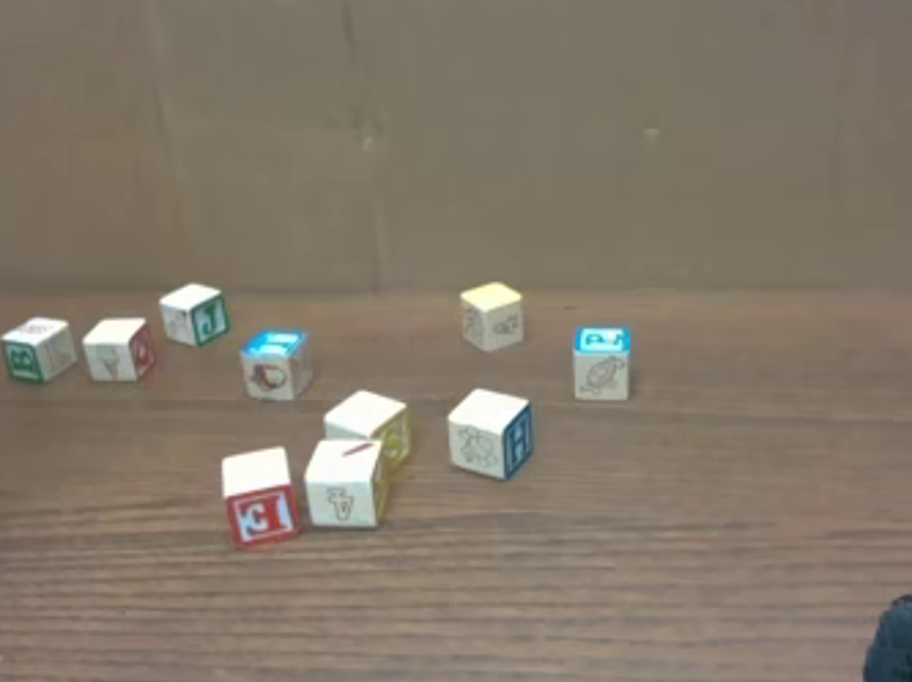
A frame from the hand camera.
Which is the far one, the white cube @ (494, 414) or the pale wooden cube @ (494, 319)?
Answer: the pale wooden cube
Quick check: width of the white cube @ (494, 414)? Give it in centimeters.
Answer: 4.1 centimetres
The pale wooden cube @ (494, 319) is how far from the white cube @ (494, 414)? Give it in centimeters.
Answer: 11.9 centimetres
